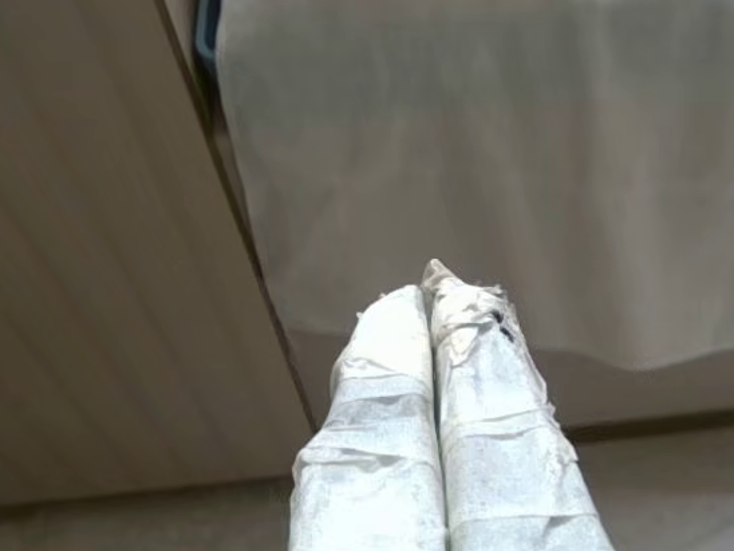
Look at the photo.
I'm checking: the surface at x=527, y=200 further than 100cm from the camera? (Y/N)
N
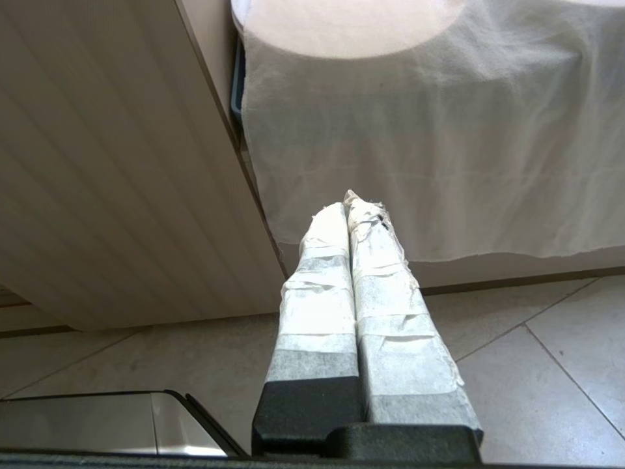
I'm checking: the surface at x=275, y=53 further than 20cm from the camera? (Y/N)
Y
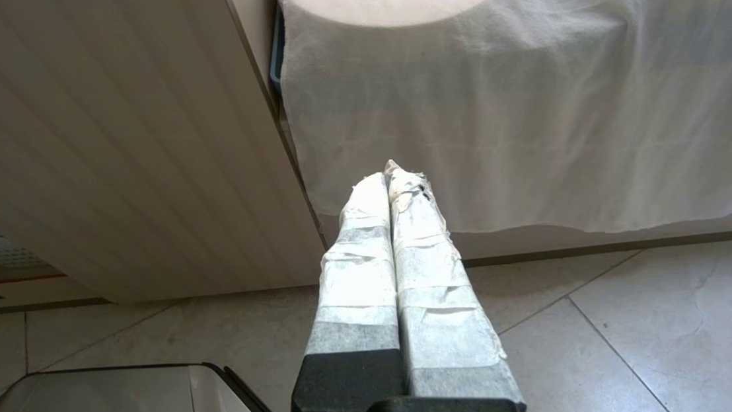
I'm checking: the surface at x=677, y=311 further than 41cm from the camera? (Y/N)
Y
